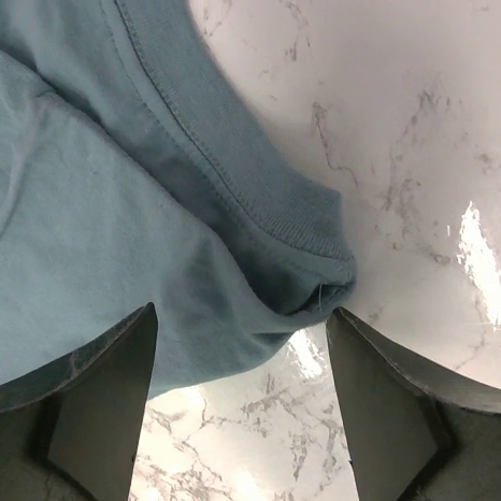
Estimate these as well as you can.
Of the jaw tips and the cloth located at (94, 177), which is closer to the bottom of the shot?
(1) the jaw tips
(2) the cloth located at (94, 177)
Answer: (1) the jaw tips
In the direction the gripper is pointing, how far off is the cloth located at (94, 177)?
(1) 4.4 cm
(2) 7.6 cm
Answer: (1) 4.4 cm
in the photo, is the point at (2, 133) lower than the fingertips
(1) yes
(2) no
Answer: (2) no
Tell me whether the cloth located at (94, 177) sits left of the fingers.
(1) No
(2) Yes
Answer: (2) Yes
